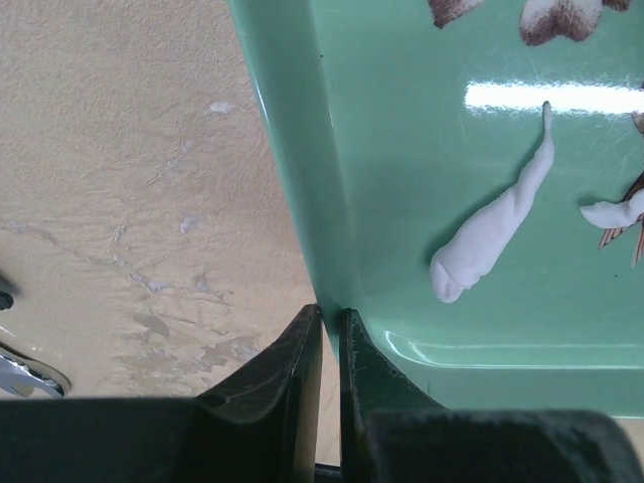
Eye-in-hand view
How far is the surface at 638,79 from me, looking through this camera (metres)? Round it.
0.10
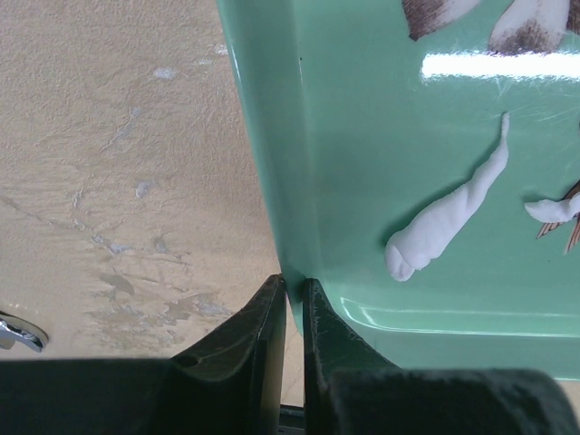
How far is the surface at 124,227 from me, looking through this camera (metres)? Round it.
0.17
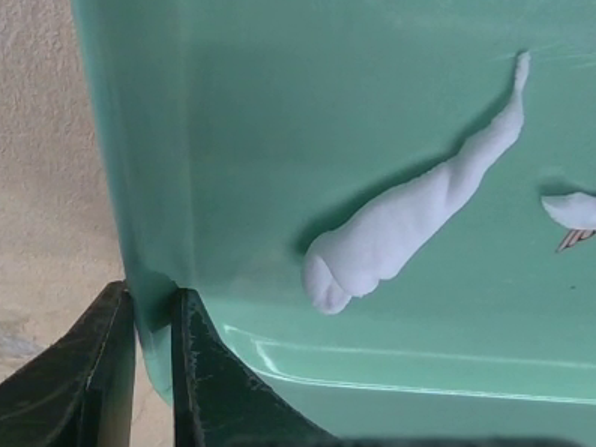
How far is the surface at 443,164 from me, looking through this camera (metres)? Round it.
0.13
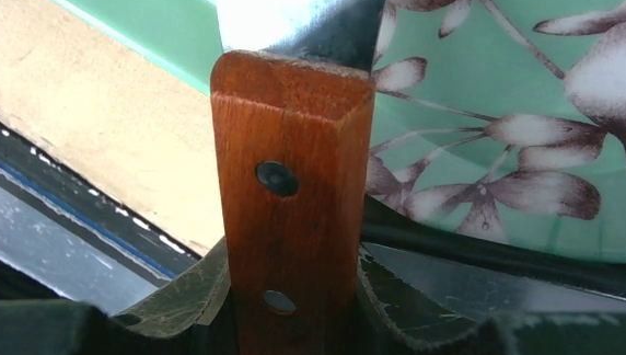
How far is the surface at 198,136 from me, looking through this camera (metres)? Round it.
0.18
